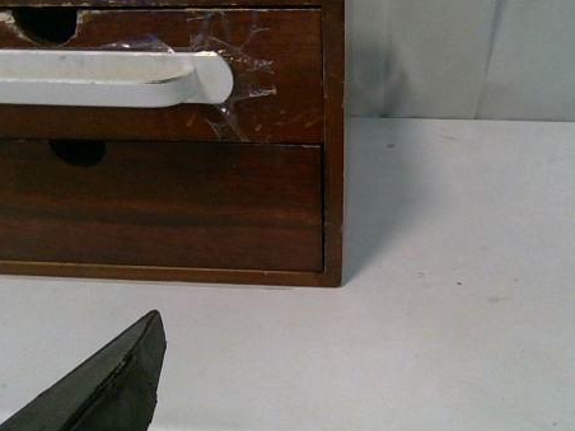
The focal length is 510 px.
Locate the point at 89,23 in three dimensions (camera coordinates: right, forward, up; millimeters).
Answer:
(-114, 299, 112)

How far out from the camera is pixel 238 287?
0.387 m

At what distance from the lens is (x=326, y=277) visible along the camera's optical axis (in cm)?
37.6

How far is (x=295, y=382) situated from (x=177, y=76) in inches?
7.73

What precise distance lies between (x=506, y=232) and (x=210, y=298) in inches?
10.26

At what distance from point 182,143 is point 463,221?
26.3 centimetres

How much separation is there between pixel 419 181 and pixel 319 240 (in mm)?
201

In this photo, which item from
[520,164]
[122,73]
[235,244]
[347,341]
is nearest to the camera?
[122,73]

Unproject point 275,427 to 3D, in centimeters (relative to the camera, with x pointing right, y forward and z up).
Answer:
(-0.7, 28.7, -12.0)

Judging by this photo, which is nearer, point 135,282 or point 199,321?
point 199,321

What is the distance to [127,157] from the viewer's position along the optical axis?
34.2 centimetres

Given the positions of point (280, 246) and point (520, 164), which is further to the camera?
point (520, 164)

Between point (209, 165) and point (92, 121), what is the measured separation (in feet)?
0.257

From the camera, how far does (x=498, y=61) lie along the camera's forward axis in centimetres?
58.9

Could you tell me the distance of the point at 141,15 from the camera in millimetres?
292

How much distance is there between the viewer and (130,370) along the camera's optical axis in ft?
0.289

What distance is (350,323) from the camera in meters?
0.349

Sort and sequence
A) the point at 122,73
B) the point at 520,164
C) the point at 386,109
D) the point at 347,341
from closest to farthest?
the point at 122,73
the point at 347,341
the point at 520,164
the point at 386,109

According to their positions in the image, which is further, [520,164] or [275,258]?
[520,164]

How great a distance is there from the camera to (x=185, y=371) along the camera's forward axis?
32.4 centimetres

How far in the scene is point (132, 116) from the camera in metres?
0.324

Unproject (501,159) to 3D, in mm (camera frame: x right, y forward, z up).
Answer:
(238, 545, 62)

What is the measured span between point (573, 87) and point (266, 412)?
54.1 cm
